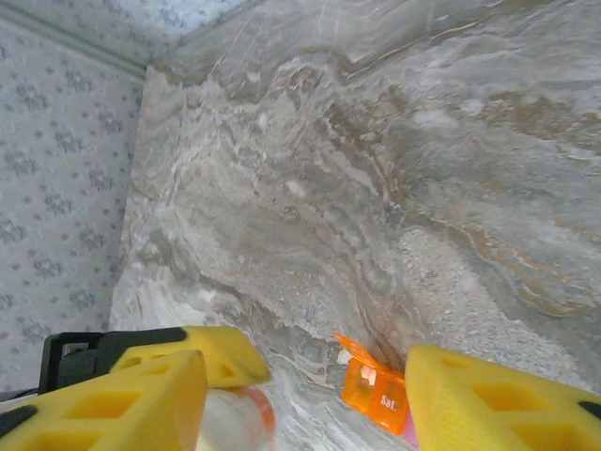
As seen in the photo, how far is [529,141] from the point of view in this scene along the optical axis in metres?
0.25

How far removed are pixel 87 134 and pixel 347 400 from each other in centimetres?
67.3

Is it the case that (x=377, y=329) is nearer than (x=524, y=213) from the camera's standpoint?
No

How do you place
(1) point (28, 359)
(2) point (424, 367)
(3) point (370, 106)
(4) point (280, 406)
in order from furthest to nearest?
(1) point (28, 359) > (4) point (280, 406) > (3) point (370, 106) > (2) point (424, 367)

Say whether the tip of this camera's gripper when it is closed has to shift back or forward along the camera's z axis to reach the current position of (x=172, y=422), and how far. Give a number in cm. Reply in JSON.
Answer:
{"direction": "back", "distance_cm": 2.1}

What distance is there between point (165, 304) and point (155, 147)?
0.28 metres

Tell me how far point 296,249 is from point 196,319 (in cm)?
19.7

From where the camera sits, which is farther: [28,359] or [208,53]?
[28,359]

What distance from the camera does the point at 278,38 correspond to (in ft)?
1.48

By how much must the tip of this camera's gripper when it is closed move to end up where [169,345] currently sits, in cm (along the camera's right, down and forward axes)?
(-5.5, 1.3, 5.6)

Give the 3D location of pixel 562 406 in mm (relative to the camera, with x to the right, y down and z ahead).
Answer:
(44, 31, 62)

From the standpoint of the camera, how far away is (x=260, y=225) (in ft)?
1.41

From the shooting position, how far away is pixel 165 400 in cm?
6.9

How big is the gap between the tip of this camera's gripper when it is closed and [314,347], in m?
0.28

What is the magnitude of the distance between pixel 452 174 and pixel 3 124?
69.6 cm

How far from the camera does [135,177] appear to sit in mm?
678

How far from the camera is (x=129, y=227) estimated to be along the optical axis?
668 mm

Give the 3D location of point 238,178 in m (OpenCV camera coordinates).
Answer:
(-0.080, -0.060, 0.468)

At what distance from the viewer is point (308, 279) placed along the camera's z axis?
37.1 cm

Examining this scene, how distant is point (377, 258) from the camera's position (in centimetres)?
32.2

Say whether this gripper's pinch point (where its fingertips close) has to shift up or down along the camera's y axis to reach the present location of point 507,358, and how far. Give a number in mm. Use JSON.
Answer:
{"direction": "down", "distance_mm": 54}

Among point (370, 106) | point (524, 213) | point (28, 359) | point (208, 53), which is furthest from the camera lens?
point (28, 359)

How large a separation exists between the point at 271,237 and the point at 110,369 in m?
0.27

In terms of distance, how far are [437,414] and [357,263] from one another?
261 millimetres

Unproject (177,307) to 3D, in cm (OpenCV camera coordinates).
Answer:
(-17.8, 11.7, 52.5)

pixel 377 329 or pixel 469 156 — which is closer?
pixel 469 156

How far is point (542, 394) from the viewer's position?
0.07m
